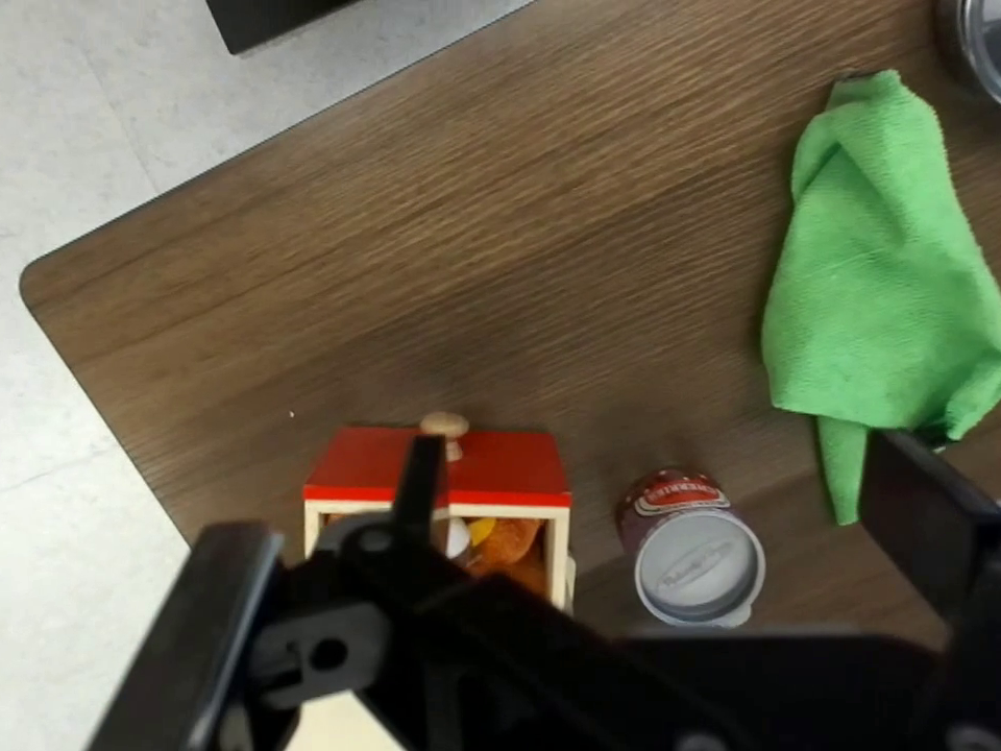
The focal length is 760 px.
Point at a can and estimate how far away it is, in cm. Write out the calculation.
Location: (698, 551)
Edge pixels: (634, 567), (751, 530)
Apparent span = √((751 − 634)² + (567 − 530)²) = 123 px
True span ≈ 6.1 cm
Depth = focal length × true span / apparent span = 760 × 6.1 / 123 = 37.7 cm
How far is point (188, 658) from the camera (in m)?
0.09
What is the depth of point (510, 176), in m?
0.37
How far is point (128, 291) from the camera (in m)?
0.39
